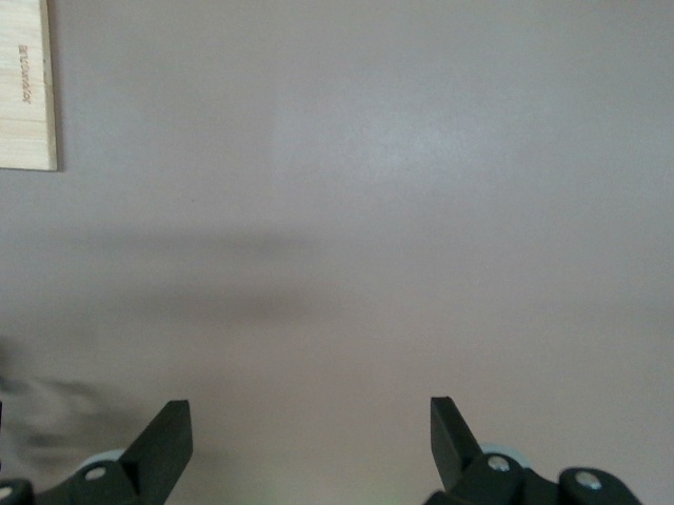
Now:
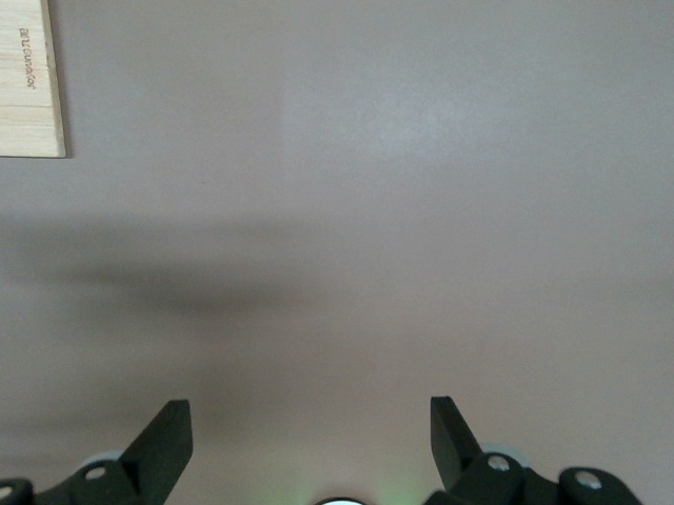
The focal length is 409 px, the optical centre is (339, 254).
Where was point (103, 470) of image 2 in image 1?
on the gripper
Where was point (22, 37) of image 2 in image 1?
[21, 53]
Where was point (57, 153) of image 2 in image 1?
[48, 166]
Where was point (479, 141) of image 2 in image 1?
[466, 170]
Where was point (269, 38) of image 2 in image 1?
[262, 63]
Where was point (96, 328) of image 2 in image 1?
[78, 341]
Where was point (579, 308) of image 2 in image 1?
[562, 338]
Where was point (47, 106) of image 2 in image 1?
[42, 121]
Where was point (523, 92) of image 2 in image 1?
[510, 123]
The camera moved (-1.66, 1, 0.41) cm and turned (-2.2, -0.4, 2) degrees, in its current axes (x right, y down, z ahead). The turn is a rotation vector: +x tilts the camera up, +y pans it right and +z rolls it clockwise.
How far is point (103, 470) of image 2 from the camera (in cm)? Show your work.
Match in image 1: it moves with the camera, so can't triangulate
Depth: about 10.6 cm
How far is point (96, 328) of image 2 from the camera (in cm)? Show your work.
Match in image 1: (78, 341)
Lens distortion: small
Without the rotation = (78, 341) rotated by (2.2, 0.4, -2) degrees = (87, 333)
Disparity in x = 87 - 96 = -9 px, too small to triangulate
Depth: about 60.9 cm
